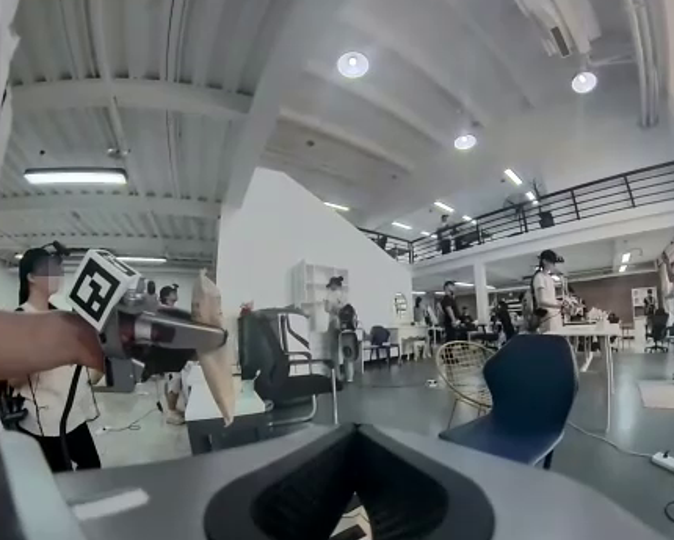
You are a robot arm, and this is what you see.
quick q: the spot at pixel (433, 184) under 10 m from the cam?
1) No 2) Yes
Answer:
2)
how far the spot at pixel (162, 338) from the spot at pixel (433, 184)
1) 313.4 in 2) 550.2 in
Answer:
1)
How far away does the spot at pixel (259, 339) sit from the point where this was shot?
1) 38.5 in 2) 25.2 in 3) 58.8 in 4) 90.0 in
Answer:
4)
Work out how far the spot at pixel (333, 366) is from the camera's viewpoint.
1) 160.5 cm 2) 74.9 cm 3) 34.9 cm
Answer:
1)
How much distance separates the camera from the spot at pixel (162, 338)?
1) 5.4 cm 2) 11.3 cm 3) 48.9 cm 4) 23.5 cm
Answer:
4)
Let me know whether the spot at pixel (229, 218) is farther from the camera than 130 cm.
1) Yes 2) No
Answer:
1)
